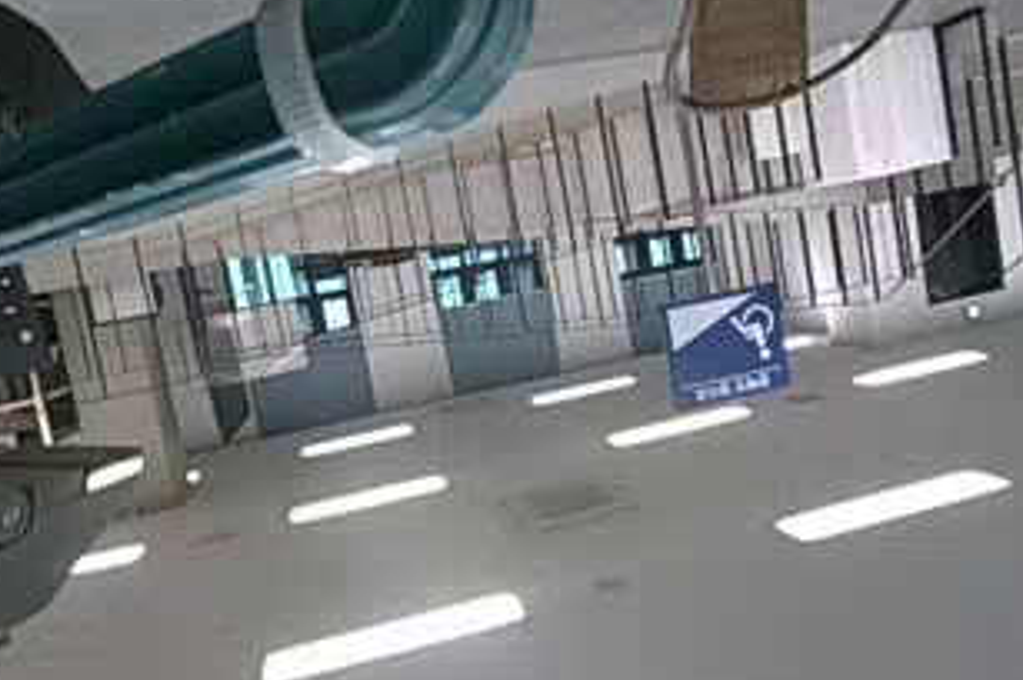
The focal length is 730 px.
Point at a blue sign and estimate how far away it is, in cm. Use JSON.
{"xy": [728, 348], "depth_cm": 378.3}
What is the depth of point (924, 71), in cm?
453.9
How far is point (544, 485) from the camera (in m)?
5.129
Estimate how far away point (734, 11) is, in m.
1.757
